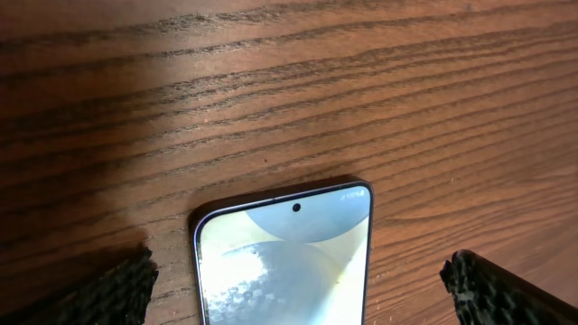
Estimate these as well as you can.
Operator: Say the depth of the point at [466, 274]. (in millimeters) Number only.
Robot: 83
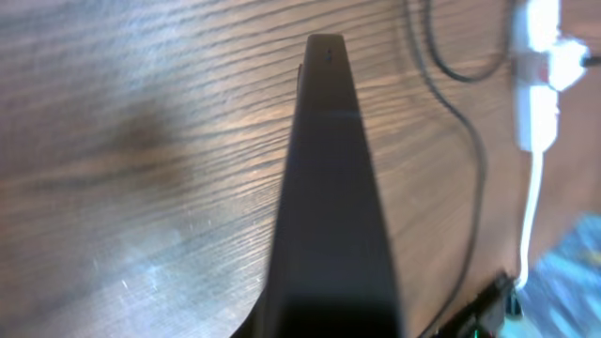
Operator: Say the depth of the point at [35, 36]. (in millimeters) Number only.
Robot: 151
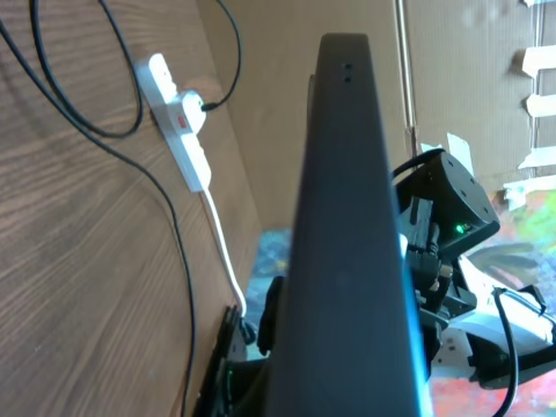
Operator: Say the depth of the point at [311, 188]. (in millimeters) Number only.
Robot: 67
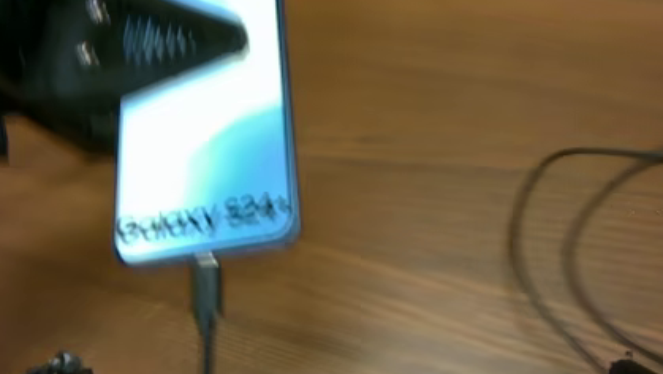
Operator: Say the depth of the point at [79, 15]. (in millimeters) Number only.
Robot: 209
